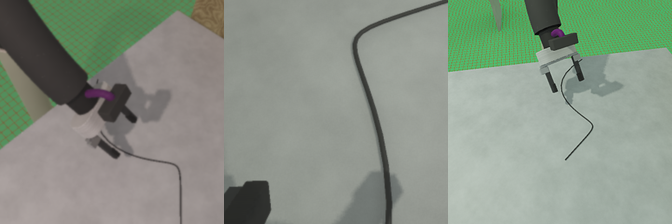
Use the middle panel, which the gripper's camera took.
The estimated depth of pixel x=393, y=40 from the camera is 204 millimetres.
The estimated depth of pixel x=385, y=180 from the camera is 166 millimetres.
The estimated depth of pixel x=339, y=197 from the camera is 170 millimetres.
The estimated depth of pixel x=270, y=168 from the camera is 182 millimetres.
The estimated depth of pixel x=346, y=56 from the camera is 205 millimetres.
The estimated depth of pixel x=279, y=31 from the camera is 222 millimetres.
